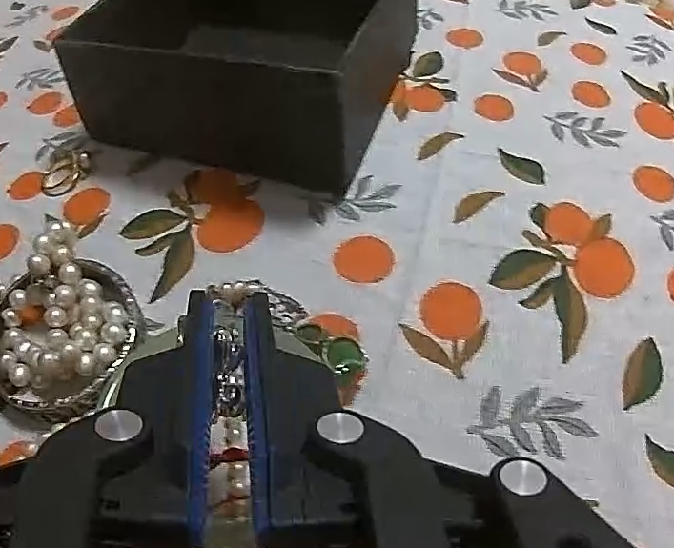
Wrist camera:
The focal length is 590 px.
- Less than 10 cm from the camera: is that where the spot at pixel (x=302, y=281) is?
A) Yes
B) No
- B
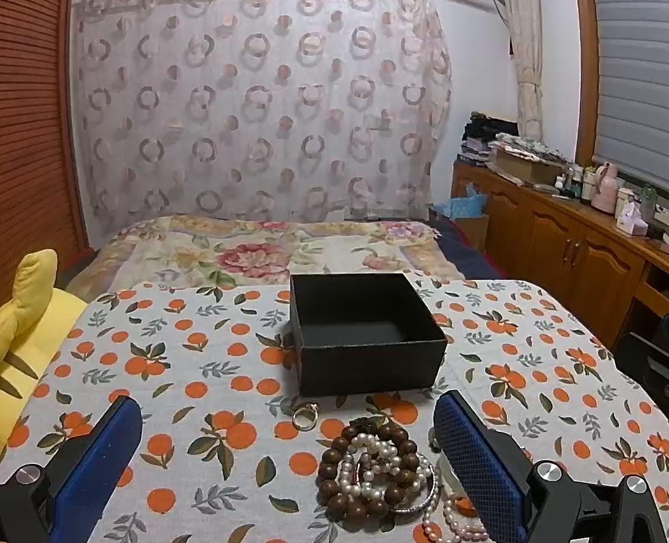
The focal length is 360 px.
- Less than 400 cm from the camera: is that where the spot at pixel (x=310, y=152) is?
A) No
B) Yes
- B
